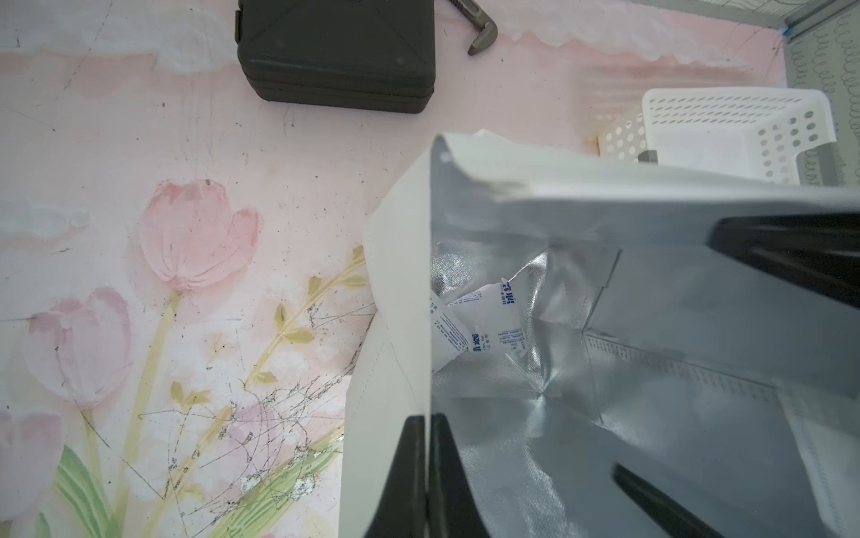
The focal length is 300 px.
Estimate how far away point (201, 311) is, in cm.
30.5
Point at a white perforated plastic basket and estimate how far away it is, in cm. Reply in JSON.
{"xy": [739, 131], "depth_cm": 45.7}
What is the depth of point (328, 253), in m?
0.334
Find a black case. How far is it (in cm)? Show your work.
Position in the image: (336, 53)
Edge pixels: (238, 56), (434, 56)
Span in the image = 434 − 238 = 196 px
Real span ≈ 18.3 cm
Distance = focal length × real span / span in the image = 300 × 18.3 / 196 = 28.0 cm
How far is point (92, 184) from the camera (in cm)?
29.4
